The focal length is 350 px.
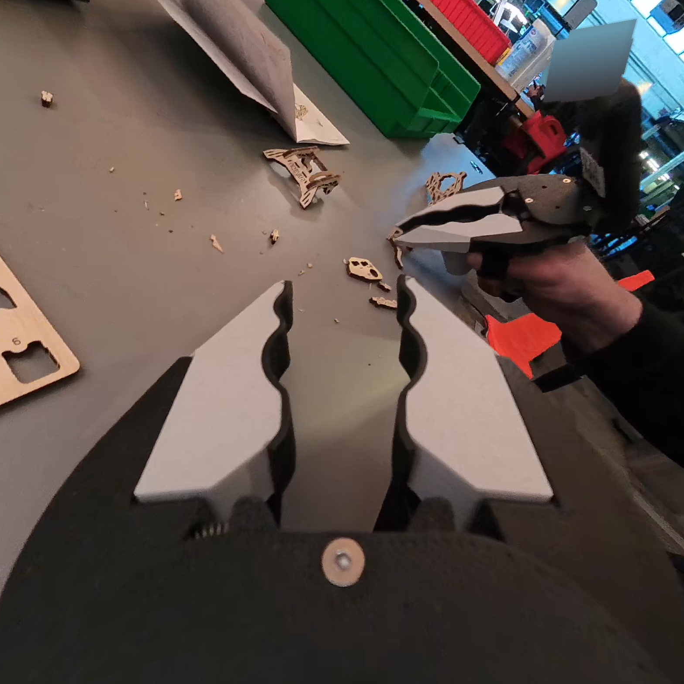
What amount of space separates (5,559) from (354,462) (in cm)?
12.5

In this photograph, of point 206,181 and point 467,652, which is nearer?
point 467,652

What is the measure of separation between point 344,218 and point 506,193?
0.15 meters

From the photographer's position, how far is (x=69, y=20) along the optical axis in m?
0.22

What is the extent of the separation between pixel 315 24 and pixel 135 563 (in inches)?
23.33

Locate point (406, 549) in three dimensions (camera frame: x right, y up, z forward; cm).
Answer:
(0.9, -2.9, 5.3)

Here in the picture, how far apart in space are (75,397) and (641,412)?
0.45m

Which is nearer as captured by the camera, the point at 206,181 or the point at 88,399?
the point at 88,399

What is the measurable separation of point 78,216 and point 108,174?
0.04 metres

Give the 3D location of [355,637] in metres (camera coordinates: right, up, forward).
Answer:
(0.002, -0.035, 0.045)

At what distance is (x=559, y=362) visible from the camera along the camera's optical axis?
220.3 centimetres

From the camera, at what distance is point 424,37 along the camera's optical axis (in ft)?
1.76

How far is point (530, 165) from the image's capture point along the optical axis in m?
2.19

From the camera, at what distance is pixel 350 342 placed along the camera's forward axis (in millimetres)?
220

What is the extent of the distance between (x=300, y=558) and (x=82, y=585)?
0.03 meters

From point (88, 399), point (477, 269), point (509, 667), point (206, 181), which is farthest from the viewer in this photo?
point (477, 269)

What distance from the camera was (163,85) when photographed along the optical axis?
241mm

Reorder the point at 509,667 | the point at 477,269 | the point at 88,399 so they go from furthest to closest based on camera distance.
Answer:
the point at 477,269, the point at 88,399, the point at 509,667

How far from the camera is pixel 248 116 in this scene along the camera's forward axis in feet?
0.94

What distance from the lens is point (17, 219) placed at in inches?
5.65

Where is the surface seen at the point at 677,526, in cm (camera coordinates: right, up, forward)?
(189.0, -101.7, 203.2)

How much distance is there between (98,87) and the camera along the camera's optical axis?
0.20m

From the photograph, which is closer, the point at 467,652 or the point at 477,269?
the point at 467,652
